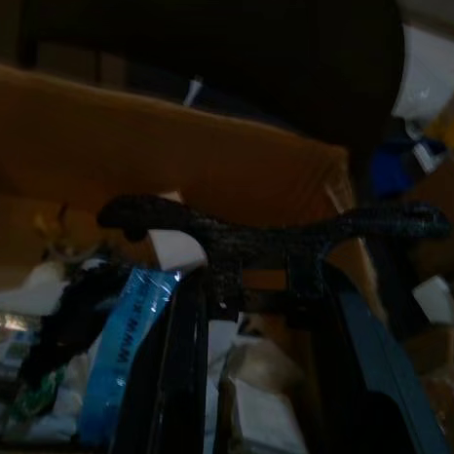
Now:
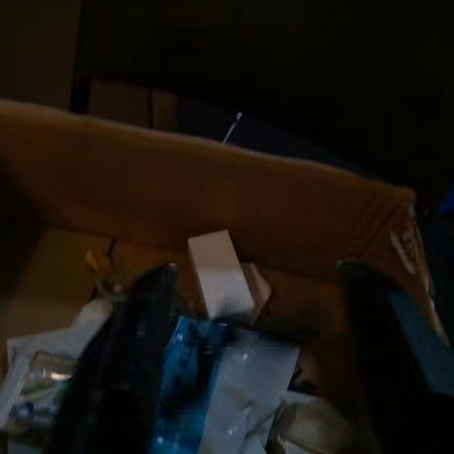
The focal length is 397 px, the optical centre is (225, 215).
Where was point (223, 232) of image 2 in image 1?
[174, 193]
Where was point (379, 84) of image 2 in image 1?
[314, 52]
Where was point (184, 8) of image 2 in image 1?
out of view
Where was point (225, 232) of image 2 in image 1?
[176, 193]
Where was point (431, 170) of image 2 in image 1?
[360, 131]
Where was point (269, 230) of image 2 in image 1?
[216, 190]
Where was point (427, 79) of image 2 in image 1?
[354, 48]
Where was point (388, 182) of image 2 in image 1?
[323, 142]
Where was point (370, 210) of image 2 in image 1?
[308, 167]
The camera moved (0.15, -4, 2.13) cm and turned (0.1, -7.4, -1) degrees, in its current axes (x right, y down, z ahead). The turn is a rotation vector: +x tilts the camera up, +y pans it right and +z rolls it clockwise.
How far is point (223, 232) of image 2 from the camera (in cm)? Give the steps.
In image 1: (174, 193)
Lens distortion: small
Corrected for the turn = (174, 193) rotated by (-0.1, 7.4, 1) degrees = (226, 193)
Shift in y = 193 - 232 = -39 px
Pixels from centre = 193 - 215 = -22 px
Depth = (focal length * move down - pixels from centre * move ahead) / shift = (397 * (-4) - (-22) * 2.13) / (-39) = (-1588 - (-46.86)) / (-39) = -1541.14 / (-39) = 39.5 cm
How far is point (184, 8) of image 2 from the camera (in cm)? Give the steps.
In image 1: out of view, so can't triangulate
Estimated depth: about 36.1 cm
